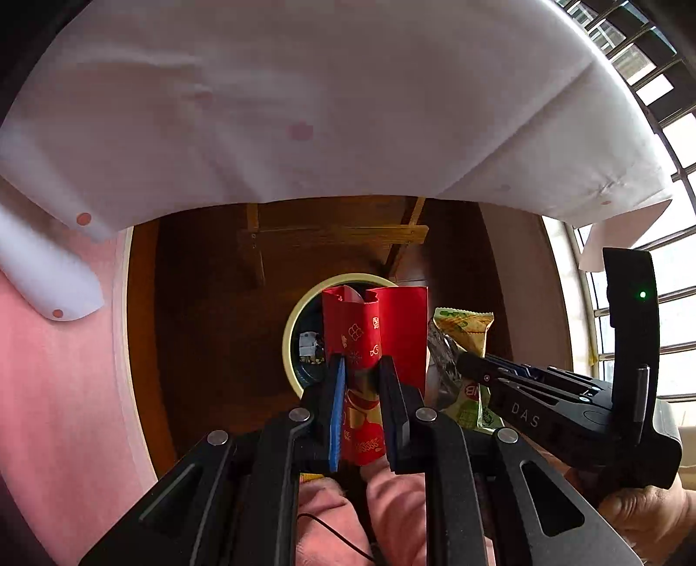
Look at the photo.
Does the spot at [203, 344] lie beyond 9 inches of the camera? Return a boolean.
True
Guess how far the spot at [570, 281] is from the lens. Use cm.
It's 50.7 centimeters away.
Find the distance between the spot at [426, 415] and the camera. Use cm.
About 7.5 centimeters.
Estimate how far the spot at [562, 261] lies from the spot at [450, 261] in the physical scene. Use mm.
Approximately 361 millimeters.
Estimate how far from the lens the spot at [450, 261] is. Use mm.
Estimated at 800 millimeters.
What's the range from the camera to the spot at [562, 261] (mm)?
506 millimeters from the camera.
